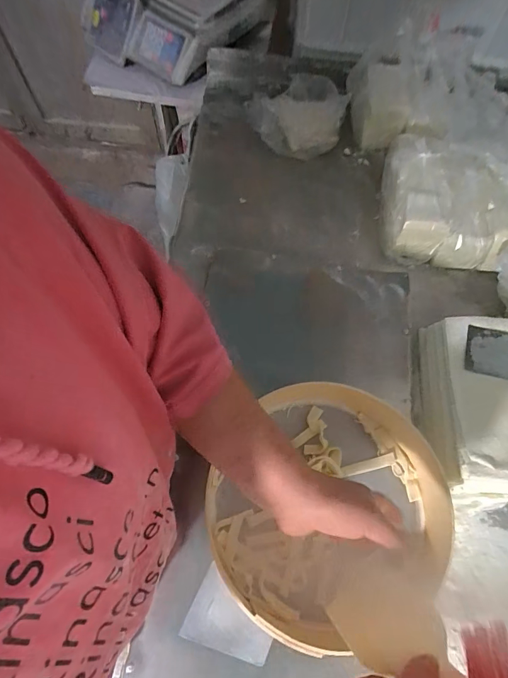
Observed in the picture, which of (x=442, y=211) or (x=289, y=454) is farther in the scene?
(x=442, y=211)

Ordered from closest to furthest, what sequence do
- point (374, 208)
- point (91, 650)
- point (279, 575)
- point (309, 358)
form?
1. point (91, 650)
2. point (279, 575)
3. point (309, 358)
4. point (374, 208)

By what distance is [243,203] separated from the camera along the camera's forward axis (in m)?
0.72

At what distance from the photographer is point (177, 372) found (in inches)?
12.50

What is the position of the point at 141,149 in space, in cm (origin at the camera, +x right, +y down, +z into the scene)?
(-43.7, -73.5, 152.6)

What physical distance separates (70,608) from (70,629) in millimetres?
14

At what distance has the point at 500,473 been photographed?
47.5cm

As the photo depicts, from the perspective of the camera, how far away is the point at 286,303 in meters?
0.63

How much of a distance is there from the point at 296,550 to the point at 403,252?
1.714 feet

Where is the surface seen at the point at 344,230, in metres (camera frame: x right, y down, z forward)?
(0.168, -0.198, 0.713)

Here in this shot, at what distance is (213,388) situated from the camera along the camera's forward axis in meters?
0.33

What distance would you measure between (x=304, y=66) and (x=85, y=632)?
80.5cm

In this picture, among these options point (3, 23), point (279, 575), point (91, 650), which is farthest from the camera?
point (3, 23)

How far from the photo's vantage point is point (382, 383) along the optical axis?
1.938ft

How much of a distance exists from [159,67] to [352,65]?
34.9 cm

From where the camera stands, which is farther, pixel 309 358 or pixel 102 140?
pixel 102 140

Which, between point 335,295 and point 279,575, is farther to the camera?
point 335,295

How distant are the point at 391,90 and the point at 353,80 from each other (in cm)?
8.2

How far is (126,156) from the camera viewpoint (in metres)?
1.57

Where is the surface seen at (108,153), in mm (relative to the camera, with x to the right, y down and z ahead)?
(-584, -739, 1571)

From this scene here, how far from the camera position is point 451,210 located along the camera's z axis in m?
0.66

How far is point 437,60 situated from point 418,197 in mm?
341

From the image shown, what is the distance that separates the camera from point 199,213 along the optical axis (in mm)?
708
